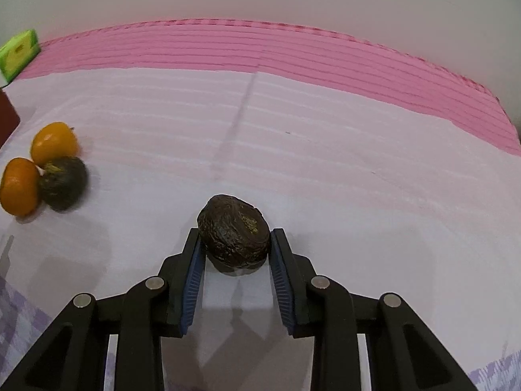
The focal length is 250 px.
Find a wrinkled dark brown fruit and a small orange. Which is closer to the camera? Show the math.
Wrinkled dark brown fruit: at (234, 231), depth ≈ 10.6 cm
Small orange: at (54, 141), depth ≈ 13.8 cm
Compare the depths: 10.6 < 13.8
Closer: wrinkled dark brown fruit
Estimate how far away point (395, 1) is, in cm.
23.7
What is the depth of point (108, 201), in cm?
14.4
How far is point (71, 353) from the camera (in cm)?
4.1
